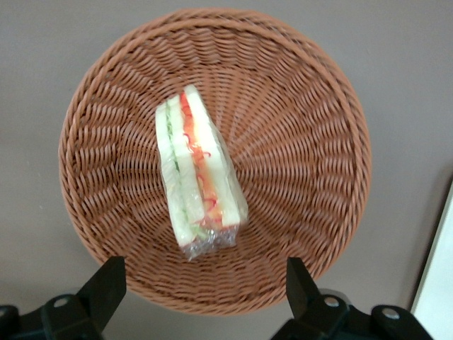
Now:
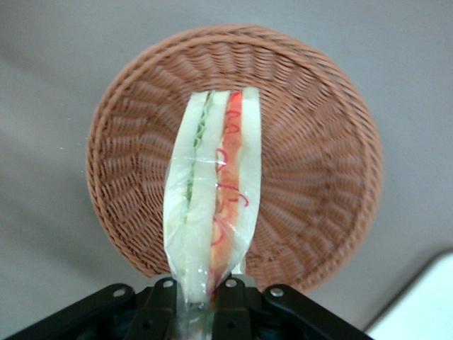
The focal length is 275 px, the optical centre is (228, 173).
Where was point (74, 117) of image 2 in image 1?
[44, 170]
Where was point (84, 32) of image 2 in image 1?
[29, 84]
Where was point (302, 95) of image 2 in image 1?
[255, 65]
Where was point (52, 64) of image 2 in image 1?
[6, 126]
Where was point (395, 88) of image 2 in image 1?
[339, 29]
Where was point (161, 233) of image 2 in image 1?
[169, 256]
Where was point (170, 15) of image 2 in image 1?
[105, 39]
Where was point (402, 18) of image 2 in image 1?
out of view
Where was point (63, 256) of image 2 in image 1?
hidden
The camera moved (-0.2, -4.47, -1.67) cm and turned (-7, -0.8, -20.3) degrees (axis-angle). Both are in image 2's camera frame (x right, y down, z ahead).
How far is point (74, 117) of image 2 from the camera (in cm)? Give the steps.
Same point in image 1: (44, 170)
Lens distortion: small
Corrected for the turn = (44, 170) rotated by (7, 0.8, 20.3) degrees = (64, 73)
Disparity in y = 73 − 117 = -44 px
Pixels from centre = 73 − 173 = -100 px
Depth = (focal length × move down − pixels from centre × move ahead) / disparity = (275 × (-4.47) − (-100) × (-1.67)) / (-44) = (-1229.25 − 167) / (-44) = -1396.25 / (-44) = 31.7 cm
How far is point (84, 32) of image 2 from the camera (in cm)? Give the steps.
Same point in image 1: (29, 84)
Lens distortion: small
Corrected for the turn = (29, 84) rotated by (7, 0.8, 20.3) degrees = (74, -21)
Disparity in y = -21 − 32 = -53 px
Pixels from centre = -21 − 173 = -194 px
Depth = (focal length × move down − pixels from centre × move ahead) / disparity = (275 × (-4.47) − (-194) × (-1.67)) / (-53) = (-1229.25 − 323.98) / (-53) = -1553.23 / (-53) = 29.3 cm
